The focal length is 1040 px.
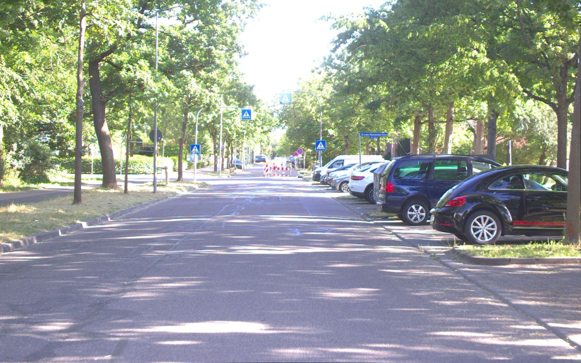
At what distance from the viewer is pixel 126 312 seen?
10.6 meters

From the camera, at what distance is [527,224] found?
18.9m

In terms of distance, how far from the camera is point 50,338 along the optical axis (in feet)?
29.9

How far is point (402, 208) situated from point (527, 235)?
270 inches

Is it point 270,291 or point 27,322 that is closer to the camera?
point 27,322

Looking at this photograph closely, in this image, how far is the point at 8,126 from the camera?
4884 centimetres

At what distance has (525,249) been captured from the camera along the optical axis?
57.4 feet

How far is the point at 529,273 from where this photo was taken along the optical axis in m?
14.7

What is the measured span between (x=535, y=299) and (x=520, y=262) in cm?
366

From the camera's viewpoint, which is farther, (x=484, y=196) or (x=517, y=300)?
(x=484, y=196)

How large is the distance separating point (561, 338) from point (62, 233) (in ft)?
50.9

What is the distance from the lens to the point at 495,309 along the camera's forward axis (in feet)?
35.4

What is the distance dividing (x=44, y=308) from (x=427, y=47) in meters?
21.6

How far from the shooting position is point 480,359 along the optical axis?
8.04 meters

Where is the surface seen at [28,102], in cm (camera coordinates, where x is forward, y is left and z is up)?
(4611, 1155, 331)

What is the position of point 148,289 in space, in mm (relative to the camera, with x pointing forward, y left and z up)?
(12499, 1689, -1344)

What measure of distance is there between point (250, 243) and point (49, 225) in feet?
21.9

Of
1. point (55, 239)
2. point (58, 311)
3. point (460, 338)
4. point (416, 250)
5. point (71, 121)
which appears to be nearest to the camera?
point (460, 338)

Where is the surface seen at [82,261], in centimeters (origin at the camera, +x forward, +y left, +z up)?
(1634, 325, -131)

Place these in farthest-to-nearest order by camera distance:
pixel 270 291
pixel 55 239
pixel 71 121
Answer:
1. pixel 71 121
2. pixel 55 239
3. pixel 270 291

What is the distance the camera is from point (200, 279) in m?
13.5

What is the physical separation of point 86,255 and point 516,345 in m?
10.4

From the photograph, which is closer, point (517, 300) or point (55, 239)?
point (517, 300)
